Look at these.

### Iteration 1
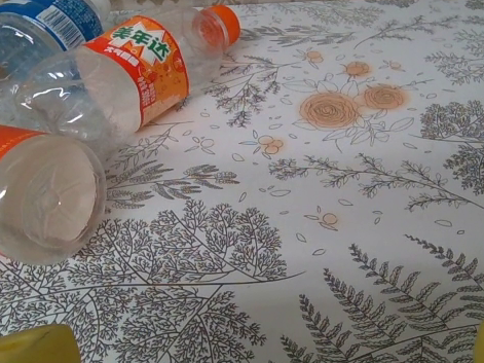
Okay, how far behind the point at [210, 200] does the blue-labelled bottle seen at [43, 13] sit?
0.041 m

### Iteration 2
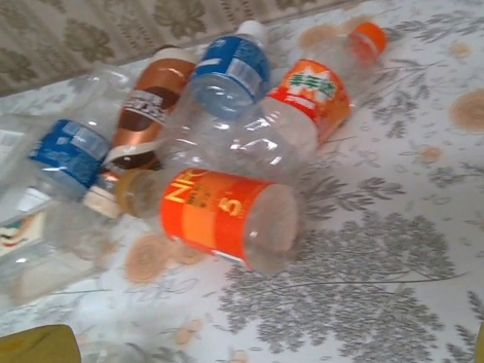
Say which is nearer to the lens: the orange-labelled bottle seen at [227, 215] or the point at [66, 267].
The orange-labelled bottle seen at [227, 215]

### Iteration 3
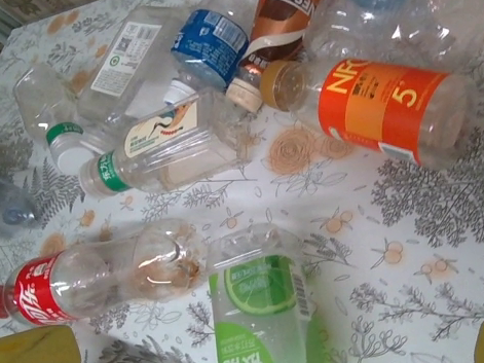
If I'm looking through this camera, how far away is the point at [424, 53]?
0.257 m
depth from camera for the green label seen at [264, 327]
0.226 m
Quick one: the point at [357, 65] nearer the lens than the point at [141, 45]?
Yes
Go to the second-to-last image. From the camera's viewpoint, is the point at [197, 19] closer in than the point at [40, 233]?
No

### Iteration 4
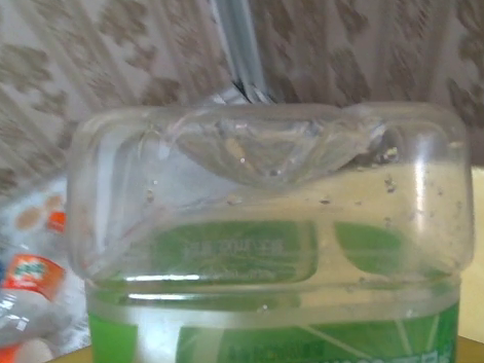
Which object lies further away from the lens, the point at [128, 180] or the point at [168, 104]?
The point at [168, 104]

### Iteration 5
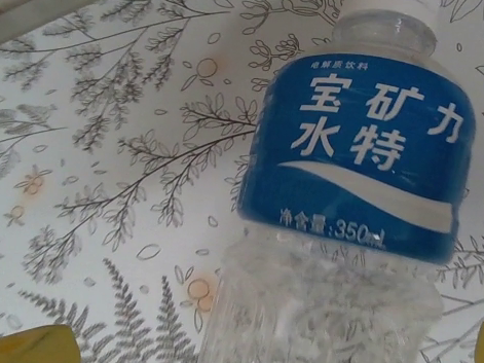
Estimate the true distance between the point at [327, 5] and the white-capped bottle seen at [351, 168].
0.105 m
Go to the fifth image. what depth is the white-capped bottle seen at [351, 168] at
0.091 m

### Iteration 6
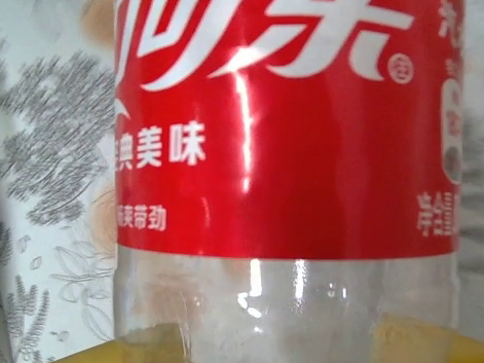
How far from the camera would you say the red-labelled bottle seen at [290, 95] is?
0.054 m
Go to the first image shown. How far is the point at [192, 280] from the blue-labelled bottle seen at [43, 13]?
0.199 m
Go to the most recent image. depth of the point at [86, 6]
0.216 m
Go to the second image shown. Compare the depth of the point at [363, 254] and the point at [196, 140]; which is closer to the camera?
The point at [363, 254]
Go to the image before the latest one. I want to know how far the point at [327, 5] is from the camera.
0.168 m
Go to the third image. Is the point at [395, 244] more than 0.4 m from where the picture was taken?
No
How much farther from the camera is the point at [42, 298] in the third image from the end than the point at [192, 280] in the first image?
0.288 m
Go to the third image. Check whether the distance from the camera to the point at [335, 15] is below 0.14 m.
No
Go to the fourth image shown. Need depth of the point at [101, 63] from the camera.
0.576 m
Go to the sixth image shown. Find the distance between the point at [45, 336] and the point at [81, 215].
0.055 m
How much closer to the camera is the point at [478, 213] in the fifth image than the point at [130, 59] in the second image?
0.425 m
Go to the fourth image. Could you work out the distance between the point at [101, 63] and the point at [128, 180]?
0.567 m
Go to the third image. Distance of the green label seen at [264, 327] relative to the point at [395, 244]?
0.104 m
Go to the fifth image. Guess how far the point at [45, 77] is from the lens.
0.199 m
